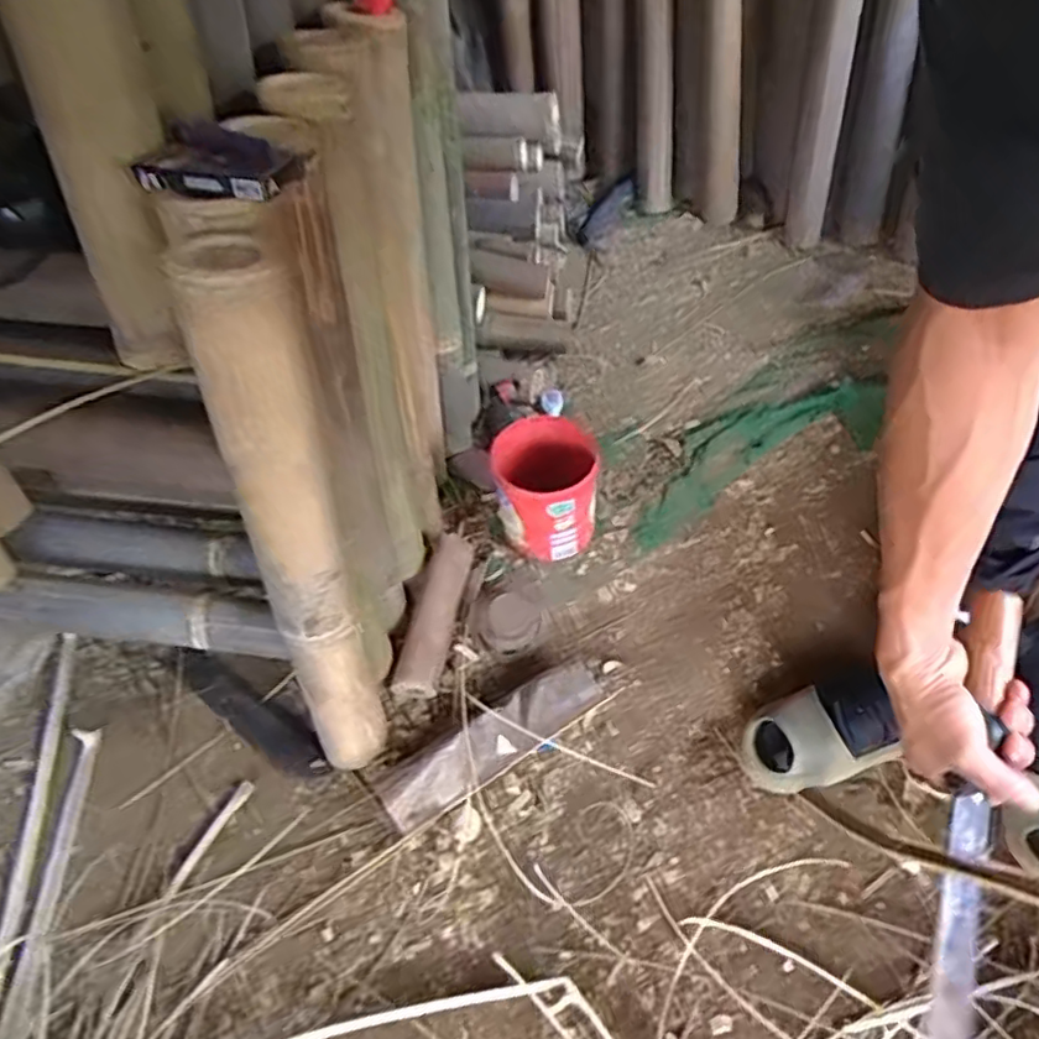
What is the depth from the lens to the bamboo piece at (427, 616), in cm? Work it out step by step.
Edges: (458, 533), (407, 700)
Real size across the line of sight ≈ 23.6 cm
Size in the image = √((458 − 407)² + (700 − 533)²) = 175 px
Focal length ≈ 740 px
Depth = focal length × real size ÷ size in the image = 740 × 23.6 ÷ 175 = 99.8 cm
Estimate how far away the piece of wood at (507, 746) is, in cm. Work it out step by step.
Edges: (386, 812), (616, 662)
Real size across the line of sight ≈ 33.0 cm
Size in the image = √((616 − 386)² + (812 − 662)²) = 275 px
Depth = focal length × real size ÷ size in the image = 740 × 33.0 ÷ 275 = 88.8 cm
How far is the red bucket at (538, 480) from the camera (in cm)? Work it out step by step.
Edges: (545, 415), (545, 562)
Real size across the line of sight ≈ 21.0 cm
Size in the image = 562 − 415 = 147 px
Depth = focal length × real size ÷ size in the image = 740 × 21.0 ÷ 147 = 105.7 cm
